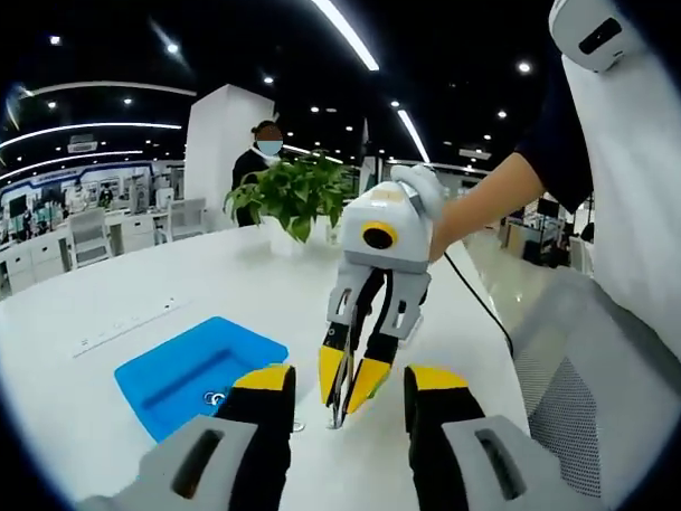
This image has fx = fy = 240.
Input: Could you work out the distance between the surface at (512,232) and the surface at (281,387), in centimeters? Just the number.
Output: 583.0
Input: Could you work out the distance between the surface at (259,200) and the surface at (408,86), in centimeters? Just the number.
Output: 365.1
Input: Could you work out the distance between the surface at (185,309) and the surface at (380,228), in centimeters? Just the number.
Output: 39.2
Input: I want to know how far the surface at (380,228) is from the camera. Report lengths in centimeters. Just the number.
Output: 16.5
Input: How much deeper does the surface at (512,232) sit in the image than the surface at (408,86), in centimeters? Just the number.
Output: 139.4
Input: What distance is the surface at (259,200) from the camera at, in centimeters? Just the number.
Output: 65.1
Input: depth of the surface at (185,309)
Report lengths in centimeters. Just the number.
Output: 36.2
